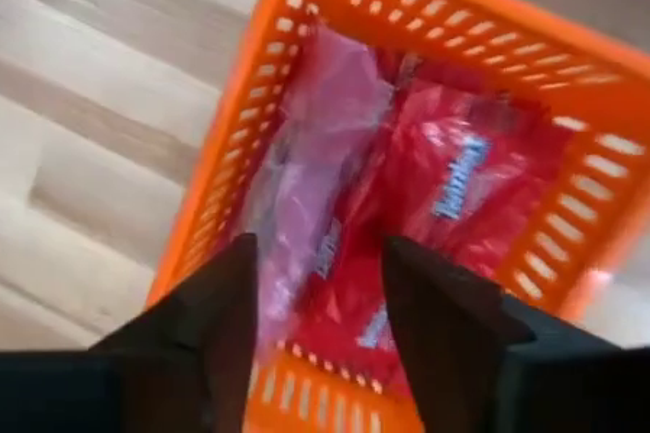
| depth at the orange basket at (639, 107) | 121 mm. |
| pre-approach end effector alignment for the orange basket | Right by 82 mm, up by 29 mm. |
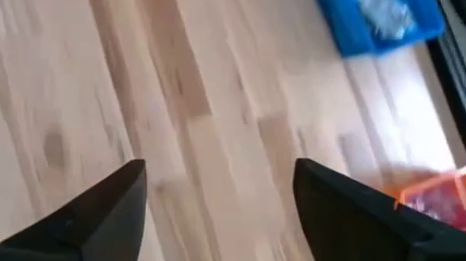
| depth at the orange basket at (464, 198) | 418 mm. |
| pre-approach end effector alignment for the orange basket at (464, 198) | Right by 314 mm, down by 187 mm. |
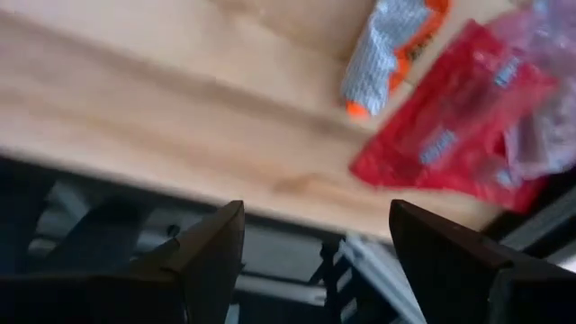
| depth at the red candy packet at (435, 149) | 178 mm. |
| pre-approach end effector alignment for the red candy packet | Right by 75 mm, up by 0 mm. |
